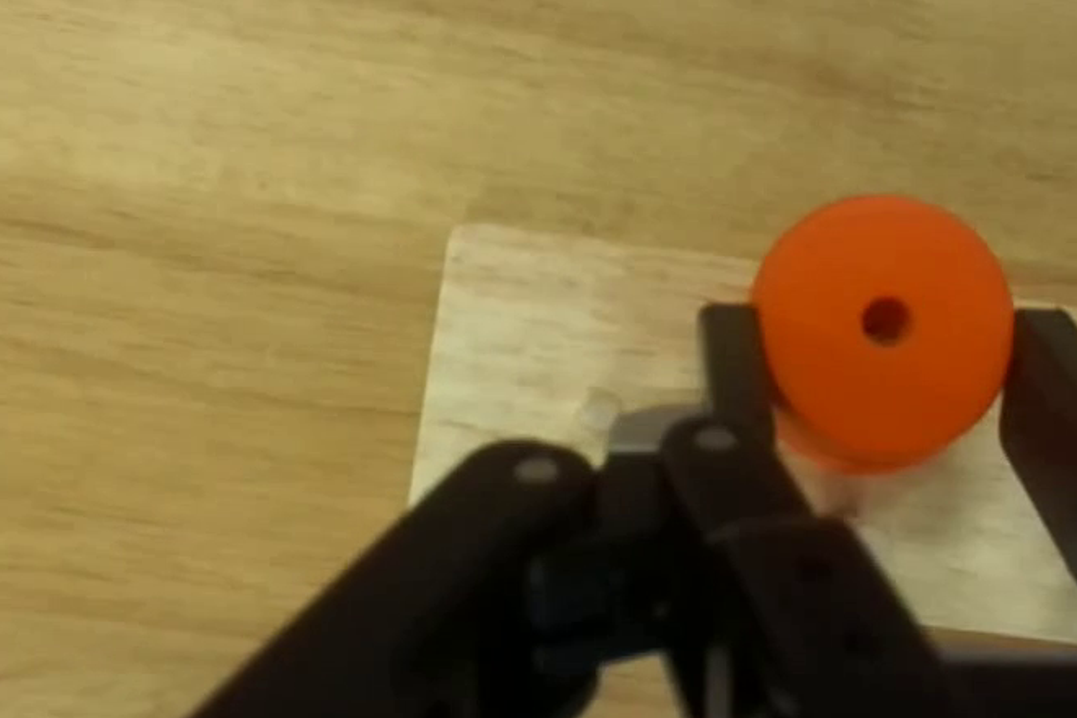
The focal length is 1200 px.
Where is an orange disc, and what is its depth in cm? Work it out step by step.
Location: (881, 286)
Opposite edges: (857, 198), (921, 461)
Apparent size = sqrt((921 - 857)^2 + (461 - 198)^2) = 271 px
True size ≈ 3.6 cm
Depth = focal length * true size / apparent size = 1200 * 3.6 / 271 = 15.9 cm
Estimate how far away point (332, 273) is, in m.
0.20
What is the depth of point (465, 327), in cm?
19.8
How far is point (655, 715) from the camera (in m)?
0.19
